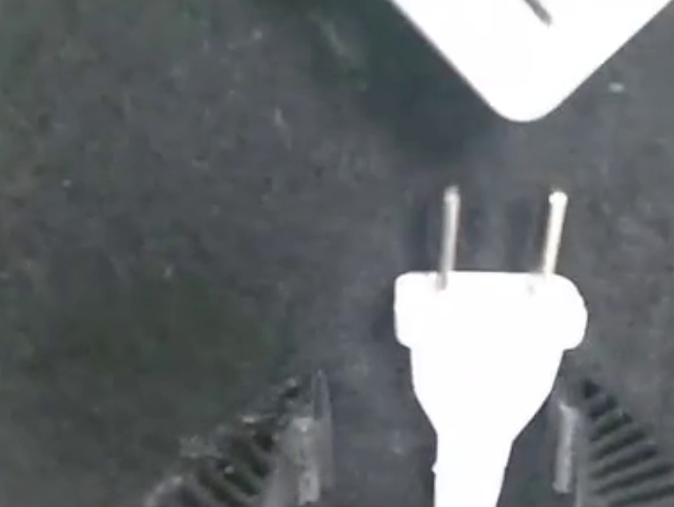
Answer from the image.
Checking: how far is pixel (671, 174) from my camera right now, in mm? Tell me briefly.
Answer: Pixel (671, 174) has a depth from the camera of 97 mm.
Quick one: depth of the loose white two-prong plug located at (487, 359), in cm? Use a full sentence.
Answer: The range from the camera to the loose white two-prong plug located at (487, 359) is 10.2 cm.
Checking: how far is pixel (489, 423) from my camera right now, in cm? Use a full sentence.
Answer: In this image, the depth of pixel (489, 423) is roughly 10.5 cm.
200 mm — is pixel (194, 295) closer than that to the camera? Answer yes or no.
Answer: Yes
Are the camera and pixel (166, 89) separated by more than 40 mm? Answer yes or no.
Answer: Yes
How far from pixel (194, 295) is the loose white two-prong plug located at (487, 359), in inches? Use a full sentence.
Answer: The distance separating the loose white two-prong plug located at (487, 359) and pixel (194, 295) is roughly 1.6 in.
